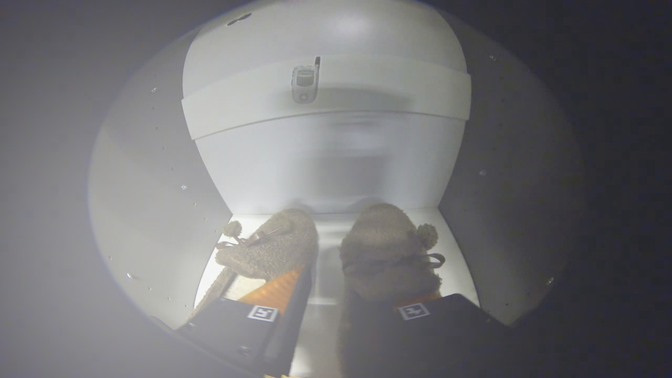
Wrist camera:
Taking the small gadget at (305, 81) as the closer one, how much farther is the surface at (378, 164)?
approximately 6.4cm
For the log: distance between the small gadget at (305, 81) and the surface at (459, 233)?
approximately 26.5cm
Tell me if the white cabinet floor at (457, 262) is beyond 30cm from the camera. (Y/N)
N
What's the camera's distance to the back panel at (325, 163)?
approximately 19.4cm
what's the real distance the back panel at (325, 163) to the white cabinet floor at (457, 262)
approximately 21.2cm
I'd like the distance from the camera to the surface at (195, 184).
approximately 17.1cm
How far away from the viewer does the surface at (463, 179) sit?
approximately 16.9cm
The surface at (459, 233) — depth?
approximately 17.8cm
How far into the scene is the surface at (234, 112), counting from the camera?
approximately 14.4cm
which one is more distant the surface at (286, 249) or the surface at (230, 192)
the surface at (230, 192)
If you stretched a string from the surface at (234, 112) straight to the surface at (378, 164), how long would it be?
approximately 18.3cm
